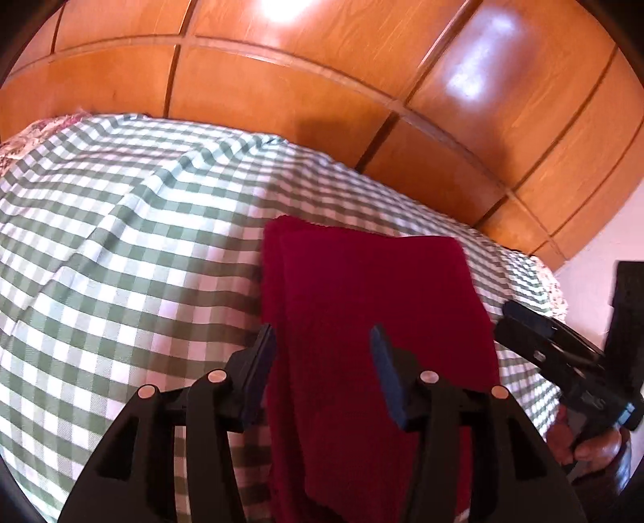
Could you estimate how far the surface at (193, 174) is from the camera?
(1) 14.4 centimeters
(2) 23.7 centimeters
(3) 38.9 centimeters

2

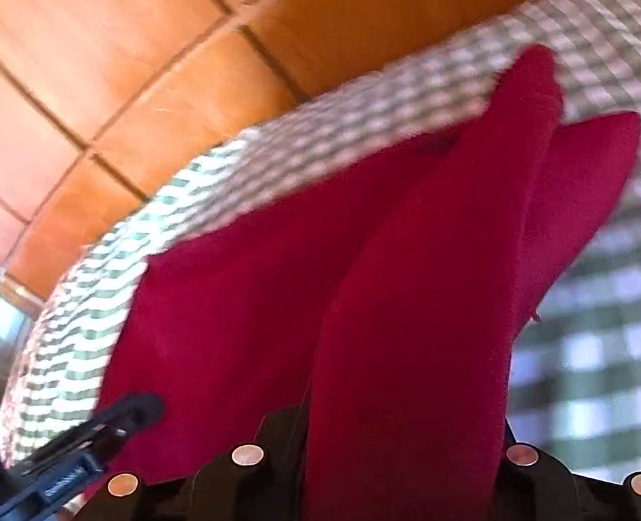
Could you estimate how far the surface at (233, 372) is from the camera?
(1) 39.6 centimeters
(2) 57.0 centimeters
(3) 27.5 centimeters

3

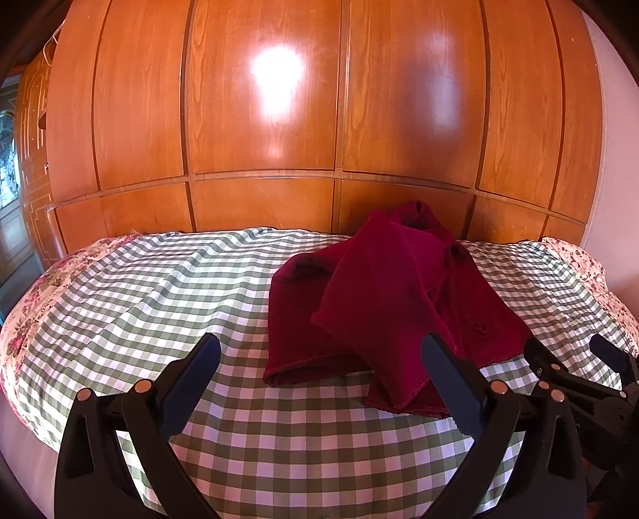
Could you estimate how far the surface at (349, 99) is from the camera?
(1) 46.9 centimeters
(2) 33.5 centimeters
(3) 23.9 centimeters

1

